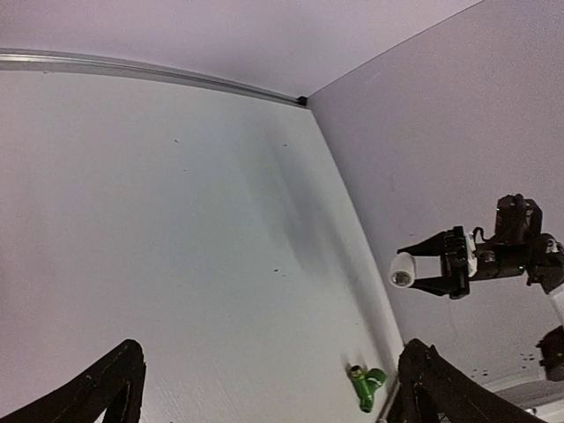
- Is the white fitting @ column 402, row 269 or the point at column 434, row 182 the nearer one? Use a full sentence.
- In this photo, of the white fitting @ column 402, row 269 and the point at column 434, row 182, the one closer to the camera is the white fitting @ column 402, row 269.
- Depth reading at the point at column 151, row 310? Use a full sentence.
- The range from the camera to the point at column 151, row 310 is 0.266 meters.
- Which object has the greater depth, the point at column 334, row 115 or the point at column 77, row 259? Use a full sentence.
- In this photo, of the point at column 334, row 115 and the point at column 77, row 259, the more distant one is the point at column 334, row 115.
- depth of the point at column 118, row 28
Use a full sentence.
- The scene depth at the point at column 118, row 28 is 0.303 meters.
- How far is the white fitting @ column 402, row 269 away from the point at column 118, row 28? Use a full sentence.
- The white fitting @ column 402, row 269 and the point at column 118, row 28 are 0.499 meters apart.
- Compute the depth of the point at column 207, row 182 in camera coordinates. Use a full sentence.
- The z-distance from the camera to the point at column 207, row 182 is 0.389 meters.
